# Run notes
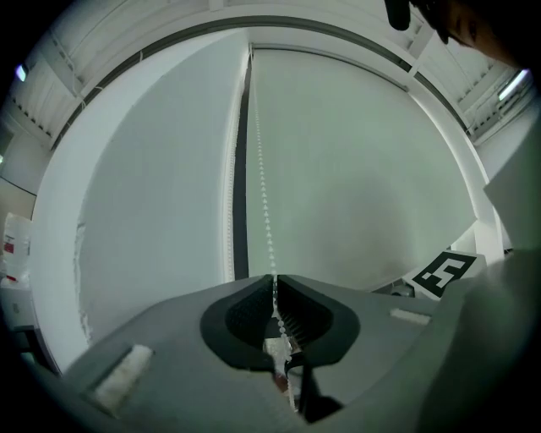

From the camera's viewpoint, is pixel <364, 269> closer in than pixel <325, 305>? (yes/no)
no

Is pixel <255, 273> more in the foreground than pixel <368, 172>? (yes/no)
yes

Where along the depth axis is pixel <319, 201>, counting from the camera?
about 22 cm

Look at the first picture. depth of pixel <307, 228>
about 21 cm

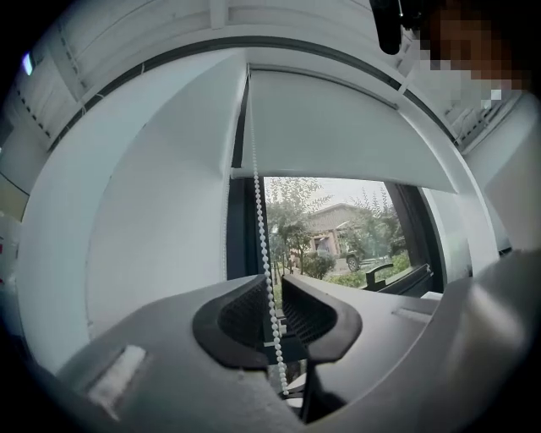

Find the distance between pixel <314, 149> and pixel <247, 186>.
about 20 cm

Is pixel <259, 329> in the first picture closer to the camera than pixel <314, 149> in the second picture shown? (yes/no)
yes

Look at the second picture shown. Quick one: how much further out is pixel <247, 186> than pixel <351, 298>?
about 25 cm

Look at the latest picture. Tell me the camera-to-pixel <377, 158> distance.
about 32 cm

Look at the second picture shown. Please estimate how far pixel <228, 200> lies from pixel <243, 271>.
about 15 cm

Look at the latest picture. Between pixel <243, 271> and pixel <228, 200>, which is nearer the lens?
pixel <243, 271>

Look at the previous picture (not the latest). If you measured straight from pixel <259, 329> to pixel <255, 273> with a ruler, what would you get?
about 12 cm

